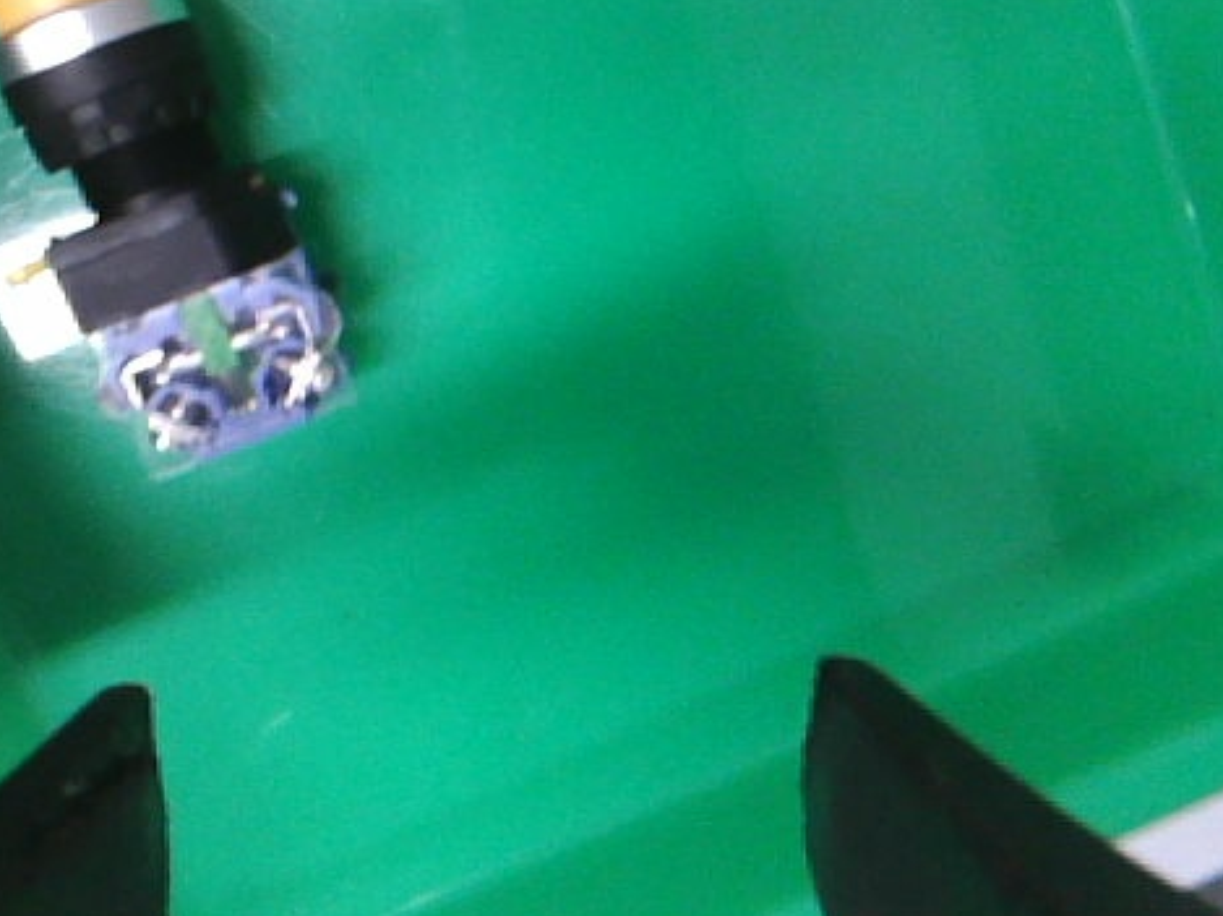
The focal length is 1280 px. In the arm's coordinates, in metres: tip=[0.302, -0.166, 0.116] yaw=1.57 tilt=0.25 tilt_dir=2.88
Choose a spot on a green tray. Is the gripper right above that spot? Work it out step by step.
Green tray: at (809, 210)
Going straight down, the gripper lands at: (458, 527)
Gap right in the image ≈ 0.063 m
Gap up in the image ≈ 0.054 m
Image right, in the arm's axes = (cos(yaw), sin(yaw)) = (cos(1.57), sin(1.57)) = (0.001, 1.000)
Image up, in the arm's axes = (-sin(yaw), cos(yaw)) = (-1.000, 0.001)
Move = gap right × image right + gap up × image up = 0.063 × (0.001, 1.000) + 0.054 × (-1.000, 0.001) = (-0.054, 0.063) m
Target = tip + move = (0.302, -0.166) + (-0.054, 0.063) = (0.248, -0.103) m
Length of the move = √((-0.054)² + 0.063²) = 0.083 m
Lined up (within 0.02 m)? 0.083 ≥ 0.02, so no
